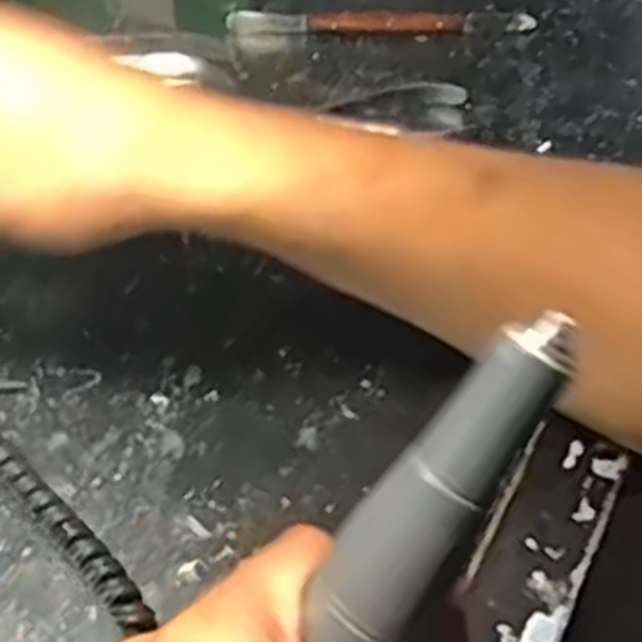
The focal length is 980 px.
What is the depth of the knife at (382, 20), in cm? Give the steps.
Edge pixels: (226, 22), (538, 22)
Real size across the view ≈ 18.0 cm
Size in the image = 538 - 226 = 312 px
Depth = focal length * real size / size in the image = 980 * 18.0 / 312 = 56.5 cm
